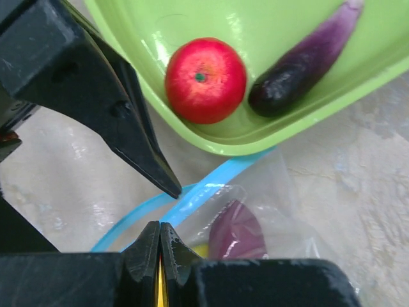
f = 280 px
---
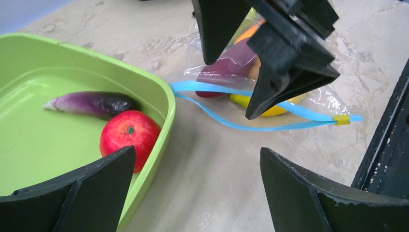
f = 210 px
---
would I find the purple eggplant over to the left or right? left
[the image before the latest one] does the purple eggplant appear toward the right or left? right
